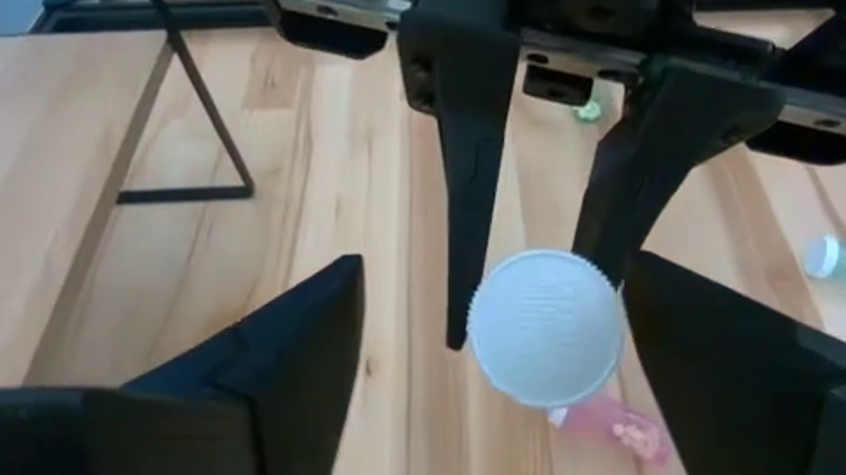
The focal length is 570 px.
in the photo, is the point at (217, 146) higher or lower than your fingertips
higher

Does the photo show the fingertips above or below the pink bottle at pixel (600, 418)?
above

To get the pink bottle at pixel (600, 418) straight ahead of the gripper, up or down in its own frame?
down

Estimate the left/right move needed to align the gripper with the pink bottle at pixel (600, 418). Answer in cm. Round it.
8 cm right

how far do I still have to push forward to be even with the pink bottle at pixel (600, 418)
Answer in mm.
~155 mm

